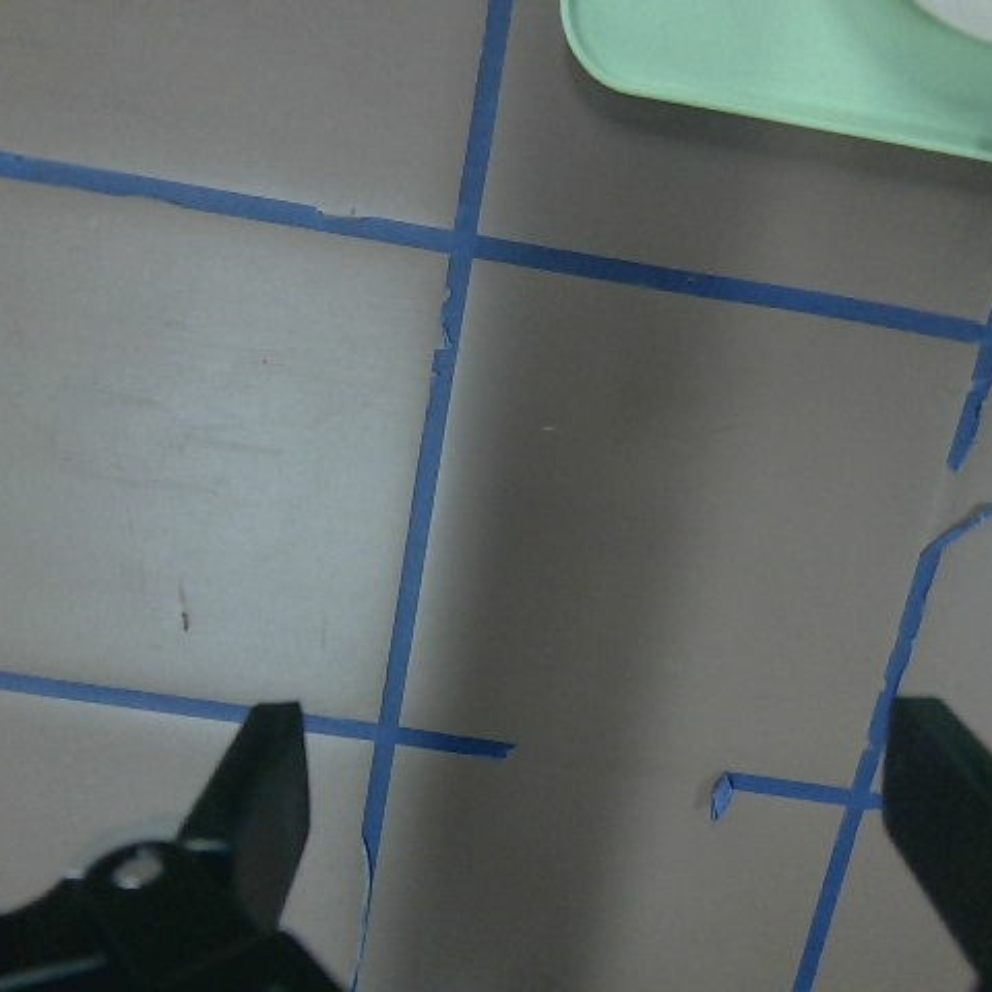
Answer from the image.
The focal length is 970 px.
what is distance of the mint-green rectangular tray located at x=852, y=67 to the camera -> 15.4 inches
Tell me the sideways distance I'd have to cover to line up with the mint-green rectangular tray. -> 4.6 inches to the right
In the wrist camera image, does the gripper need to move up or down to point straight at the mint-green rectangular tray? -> Up
